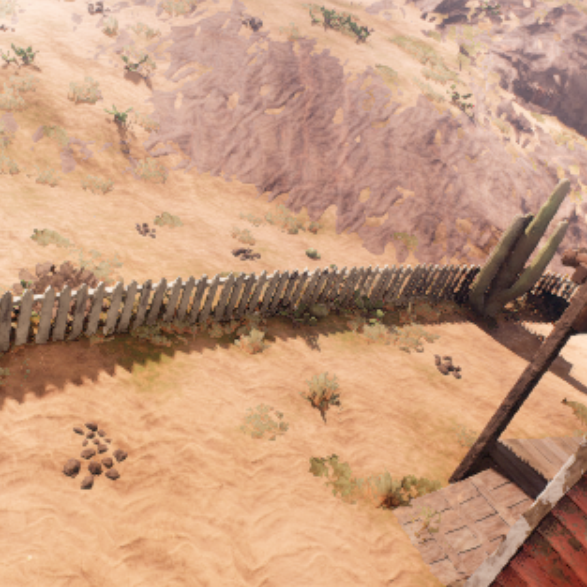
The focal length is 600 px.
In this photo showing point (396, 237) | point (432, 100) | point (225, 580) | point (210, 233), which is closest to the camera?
point (225, 580)

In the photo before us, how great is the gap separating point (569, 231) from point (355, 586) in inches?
693

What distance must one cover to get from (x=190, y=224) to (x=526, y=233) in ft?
23.7

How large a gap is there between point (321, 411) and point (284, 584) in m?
2.97

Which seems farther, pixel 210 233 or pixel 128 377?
pixel 210 233

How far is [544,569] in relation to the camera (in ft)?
16.5

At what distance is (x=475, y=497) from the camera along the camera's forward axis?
7.48 m

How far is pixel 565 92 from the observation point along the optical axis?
2612 cm

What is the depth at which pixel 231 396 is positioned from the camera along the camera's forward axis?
26.6ft

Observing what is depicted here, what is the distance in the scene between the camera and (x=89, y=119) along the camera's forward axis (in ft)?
46.2

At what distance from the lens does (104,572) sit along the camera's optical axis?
17.5 ft

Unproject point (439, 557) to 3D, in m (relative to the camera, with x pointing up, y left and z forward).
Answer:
(-2.99, -1.60, 6.81)

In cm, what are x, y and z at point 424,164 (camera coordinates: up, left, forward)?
(358, -357, 1769)

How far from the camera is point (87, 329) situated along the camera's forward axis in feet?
26.1

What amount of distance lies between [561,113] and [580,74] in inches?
75.4

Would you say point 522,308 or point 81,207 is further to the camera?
point 522,308

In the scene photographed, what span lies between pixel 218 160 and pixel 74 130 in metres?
3.92

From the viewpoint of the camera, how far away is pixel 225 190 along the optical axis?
50.6ft

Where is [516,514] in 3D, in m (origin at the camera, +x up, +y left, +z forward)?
(-2.64, -2.58, 7.29)

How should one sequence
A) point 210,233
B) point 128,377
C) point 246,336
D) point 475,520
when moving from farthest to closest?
point 210,233 → point 246,336 → point 128,377 → point 475,520

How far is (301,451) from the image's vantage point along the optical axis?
25.1ft

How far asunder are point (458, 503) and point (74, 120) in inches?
457

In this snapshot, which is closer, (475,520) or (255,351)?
(475,520)
